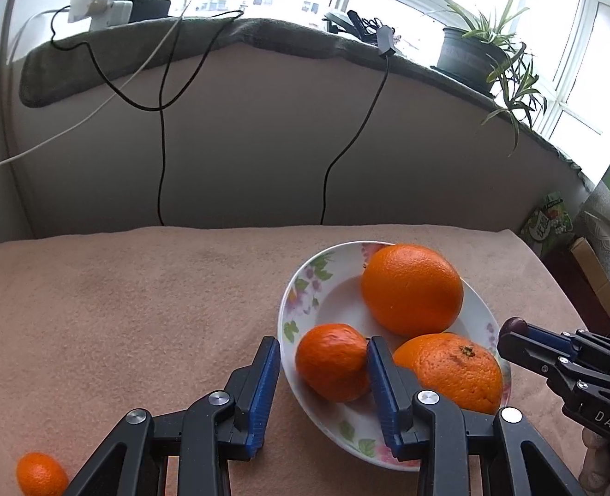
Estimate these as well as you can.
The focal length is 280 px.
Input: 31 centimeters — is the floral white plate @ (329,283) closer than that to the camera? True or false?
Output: true
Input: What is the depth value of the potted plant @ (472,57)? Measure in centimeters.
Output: ~37.0 centimeters
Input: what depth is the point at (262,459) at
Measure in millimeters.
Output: ~124 millimeters
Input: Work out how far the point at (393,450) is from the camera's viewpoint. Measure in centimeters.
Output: ~6.1 centimeters
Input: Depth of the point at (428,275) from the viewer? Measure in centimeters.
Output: ~17.0 centimeters
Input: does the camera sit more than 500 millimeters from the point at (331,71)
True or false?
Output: false
